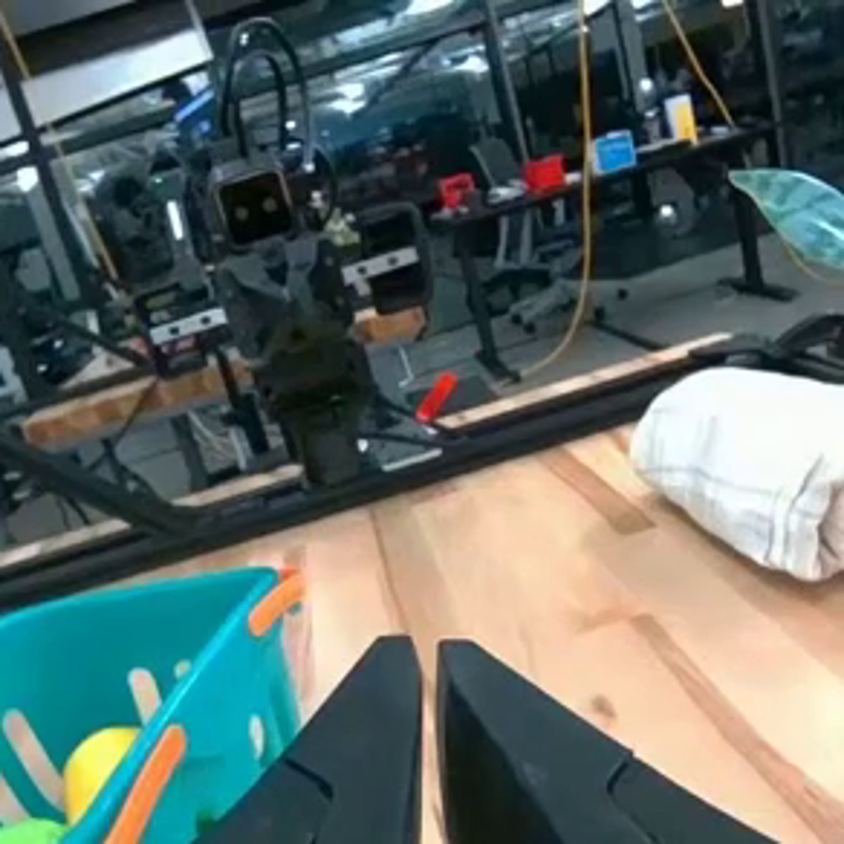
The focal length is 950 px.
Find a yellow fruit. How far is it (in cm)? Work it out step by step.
Position in the image: (85, 761)
Edge pixels: (66, 799), (118, 726)
Apparent span = sqrt((118 - 66)^2 + (799 - 726)^2) = 90 px
True span: about 3.9 cm
Distance = focal length * true span / apparent span = 950 * 3.9 / 90 = 41.2 cm
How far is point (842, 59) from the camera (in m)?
4.471
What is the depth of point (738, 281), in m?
4.787
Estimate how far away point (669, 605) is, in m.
0.491
